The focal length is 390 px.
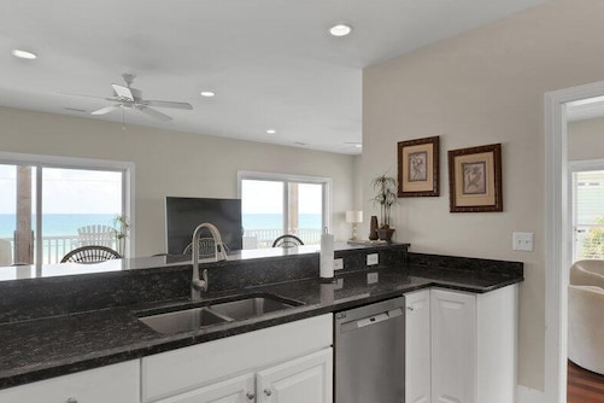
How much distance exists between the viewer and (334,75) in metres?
3.80

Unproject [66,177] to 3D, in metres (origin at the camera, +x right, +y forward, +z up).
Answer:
(-3.34, 5.51, 0.33)

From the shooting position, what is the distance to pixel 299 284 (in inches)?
93.1

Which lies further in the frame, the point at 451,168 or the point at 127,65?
the point at 127,65

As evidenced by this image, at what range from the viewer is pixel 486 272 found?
271 centimetres

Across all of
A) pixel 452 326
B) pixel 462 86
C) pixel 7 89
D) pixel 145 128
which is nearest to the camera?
pixel 452 326

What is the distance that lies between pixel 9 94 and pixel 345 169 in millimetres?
6214

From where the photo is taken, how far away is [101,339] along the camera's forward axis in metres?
1.33

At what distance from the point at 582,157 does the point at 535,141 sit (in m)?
3.51

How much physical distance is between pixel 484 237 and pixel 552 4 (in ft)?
5.10

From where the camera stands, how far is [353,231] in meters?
8.90

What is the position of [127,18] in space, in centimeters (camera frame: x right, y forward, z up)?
(-120, 271, 125)

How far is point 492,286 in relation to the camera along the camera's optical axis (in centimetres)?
223

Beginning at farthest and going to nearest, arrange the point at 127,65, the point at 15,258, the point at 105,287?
1. the point at 15,258
2. the point at 127,65
3. the point at 105,287

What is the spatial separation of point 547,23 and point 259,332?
2.60 m

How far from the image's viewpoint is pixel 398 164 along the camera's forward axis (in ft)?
10.9

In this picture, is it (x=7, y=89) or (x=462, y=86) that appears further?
(x=7, y=89)

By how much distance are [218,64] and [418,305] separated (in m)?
2.68

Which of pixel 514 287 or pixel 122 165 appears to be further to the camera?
pixel 122 165

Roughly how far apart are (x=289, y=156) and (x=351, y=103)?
3230mm

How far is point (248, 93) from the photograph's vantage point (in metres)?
4.40

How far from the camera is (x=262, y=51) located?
325cm

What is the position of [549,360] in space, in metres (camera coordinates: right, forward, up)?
(1.58, 2.41, -1.01)
